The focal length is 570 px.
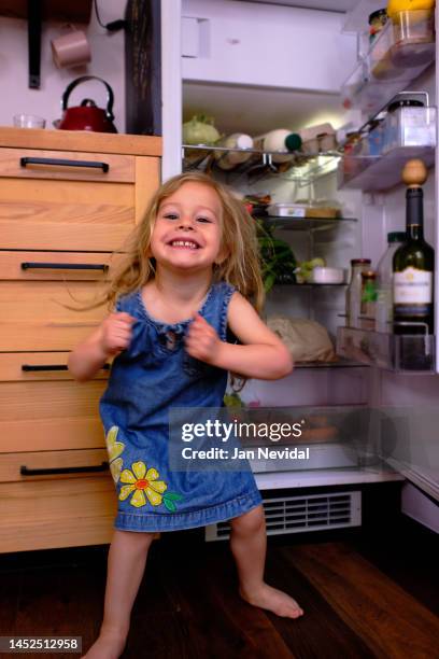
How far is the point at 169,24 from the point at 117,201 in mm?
431

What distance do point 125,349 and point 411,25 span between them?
36.1 inches

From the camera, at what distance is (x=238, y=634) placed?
103 centimetres

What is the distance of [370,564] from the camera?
51.4 inches

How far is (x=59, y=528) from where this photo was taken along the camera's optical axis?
1259mm

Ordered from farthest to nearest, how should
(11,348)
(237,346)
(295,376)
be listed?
(295,376) → (11,348) → (237,346)

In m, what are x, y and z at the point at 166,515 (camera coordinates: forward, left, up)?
(1.04, 0.10, -0.34)

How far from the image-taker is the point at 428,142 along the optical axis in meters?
1.24

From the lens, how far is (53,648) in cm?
99

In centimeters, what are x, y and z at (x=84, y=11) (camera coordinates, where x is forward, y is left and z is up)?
(177, 42, 98)

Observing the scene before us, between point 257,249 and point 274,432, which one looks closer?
point 257,249

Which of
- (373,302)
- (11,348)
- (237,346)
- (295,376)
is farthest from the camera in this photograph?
(295,376)

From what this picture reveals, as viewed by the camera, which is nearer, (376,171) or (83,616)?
(83,616)

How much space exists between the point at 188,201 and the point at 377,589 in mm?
876

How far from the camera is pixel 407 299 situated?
122cm

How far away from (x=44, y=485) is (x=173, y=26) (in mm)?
1069

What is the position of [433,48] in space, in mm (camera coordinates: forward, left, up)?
(1268, -471, 619)

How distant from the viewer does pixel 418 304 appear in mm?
1212

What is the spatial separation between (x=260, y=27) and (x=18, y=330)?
1.07m

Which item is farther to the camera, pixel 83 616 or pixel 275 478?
pixel 275 478

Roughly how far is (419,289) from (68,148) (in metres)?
0.81

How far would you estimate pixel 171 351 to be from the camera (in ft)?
3.60

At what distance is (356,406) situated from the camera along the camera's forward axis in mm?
1717
